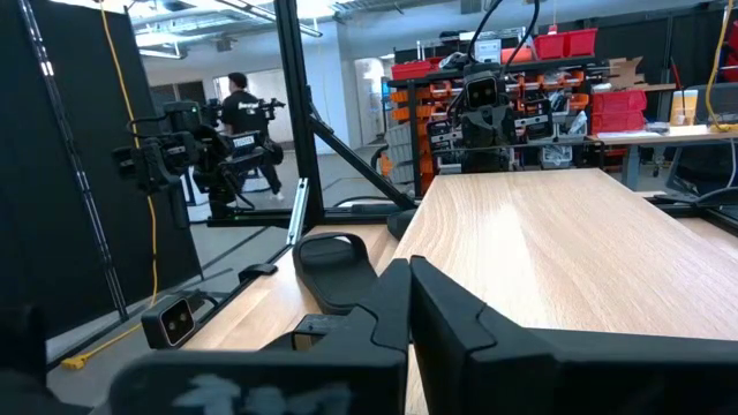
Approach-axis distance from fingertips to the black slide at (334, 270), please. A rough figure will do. 0.38 meters.
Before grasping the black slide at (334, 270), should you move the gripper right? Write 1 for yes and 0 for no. 0
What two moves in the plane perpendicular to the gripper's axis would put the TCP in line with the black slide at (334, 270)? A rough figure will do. Left: 0.06 meters / down: 0.22 meters.
